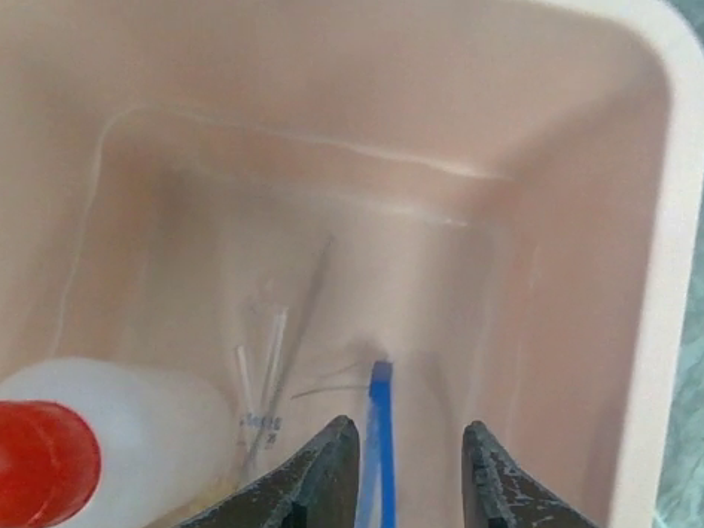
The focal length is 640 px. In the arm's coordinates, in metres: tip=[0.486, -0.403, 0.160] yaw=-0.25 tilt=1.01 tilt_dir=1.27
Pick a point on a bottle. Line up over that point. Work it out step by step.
Bottle: at (93, 443)
Going straight down, the gripper lands at: (398, 430)
Error right in the picture ~ -0.082 m
Error up in the picture ~ -0.005 m
Picture right, in the arm's axes = (cos(yaw), sin(yaw)) = (cos(-0.25), sin(-0.25)) = (0.969, -0.247)
Picture up, in the arm's axes = (-sin(yaw), cos(yaw)) = (0.247, 0.969)
Move = error right * picture right + error up * picture up = -0.082 * (0.969, -0.247) + (-0.005) * (0.247, 0.969) = (-0.081, 0.015) m
Target = tip + move = (0.486, -0.403) + (-0.081, 0.015) = (0.405, -0.388) m
Distance to move = sqrt((-0.081)**2 + 0.015**2) = 0.082 m
Lined up already (within 0.02 m)? 0.082 >= 0.02, so no
